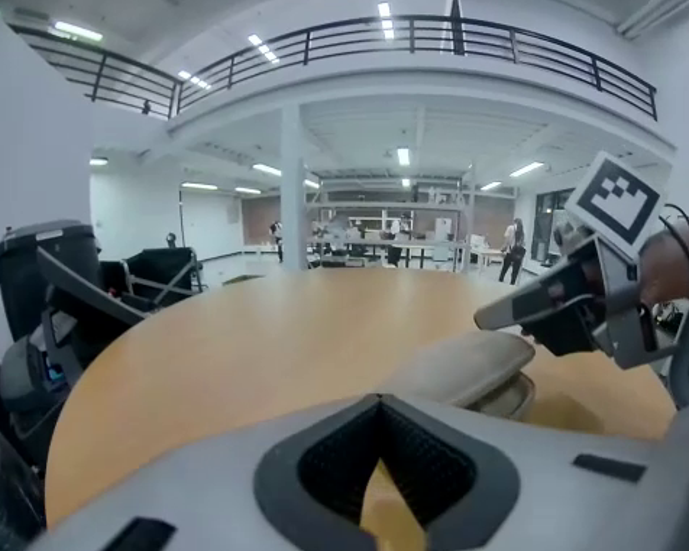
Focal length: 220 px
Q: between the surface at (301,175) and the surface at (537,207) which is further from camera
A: surface at (537,207)
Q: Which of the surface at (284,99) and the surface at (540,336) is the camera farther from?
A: surface at (284,99)
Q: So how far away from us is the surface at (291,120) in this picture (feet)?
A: 7.3
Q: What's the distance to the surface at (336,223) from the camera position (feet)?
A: 8.8
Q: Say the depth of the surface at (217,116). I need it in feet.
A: 8.2
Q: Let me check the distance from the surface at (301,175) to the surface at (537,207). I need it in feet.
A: 17.8
